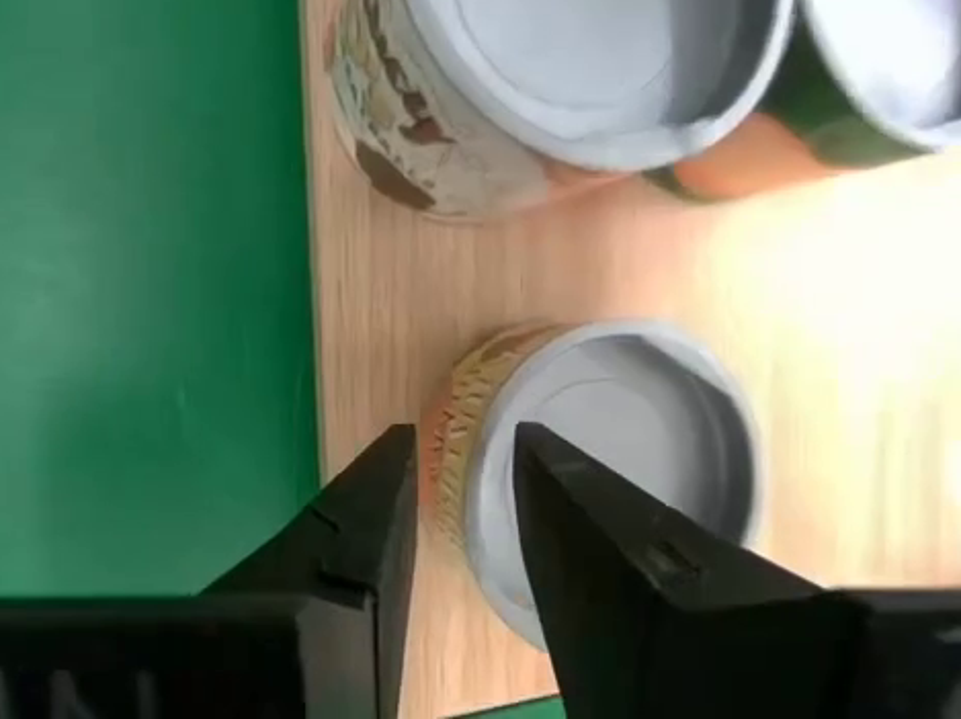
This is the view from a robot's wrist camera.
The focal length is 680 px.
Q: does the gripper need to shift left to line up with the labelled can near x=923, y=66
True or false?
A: False
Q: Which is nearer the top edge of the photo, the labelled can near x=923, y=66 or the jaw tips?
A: The labelled can near x=923, y=66 is nearer the top of the photo than the jaw tips.
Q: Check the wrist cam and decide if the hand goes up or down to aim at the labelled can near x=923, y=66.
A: To point straight at the labelled can near x=923, y=66, the robot's hand shifts in its camera picture up.
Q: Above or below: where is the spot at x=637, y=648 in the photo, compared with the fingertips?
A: In the photo, the spot at x=637, y=648 is below the fingertips.
